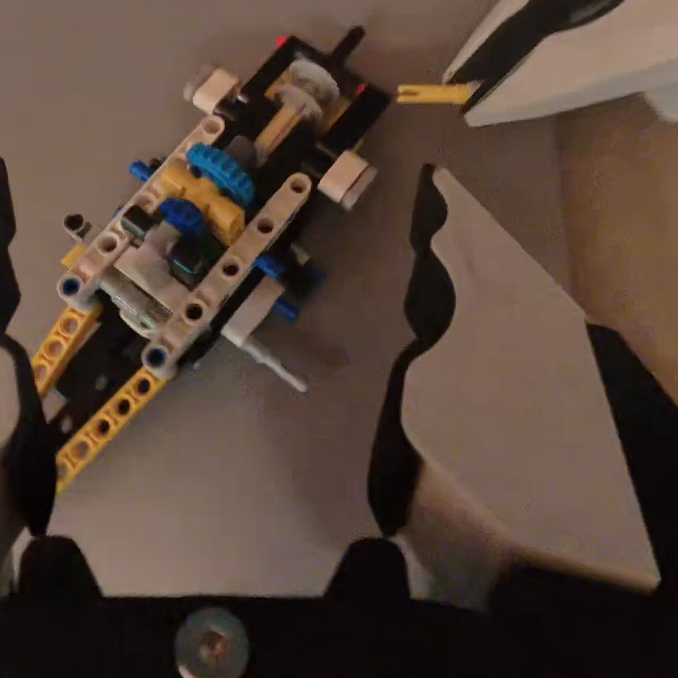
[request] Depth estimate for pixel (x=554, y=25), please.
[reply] 17.5 centimeters
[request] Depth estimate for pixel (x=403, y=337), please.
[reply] 21.6 centimeters
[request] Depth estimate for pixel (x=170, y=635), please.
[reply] 5.5 centimeters
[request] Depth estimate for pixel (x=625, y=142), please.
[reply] 25.6 centimeters
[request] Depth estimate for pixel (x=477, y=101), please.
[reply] 17.1 centimeters
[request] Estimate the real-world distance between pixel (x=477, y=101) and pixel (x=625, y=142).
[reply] 11.2 centimeters
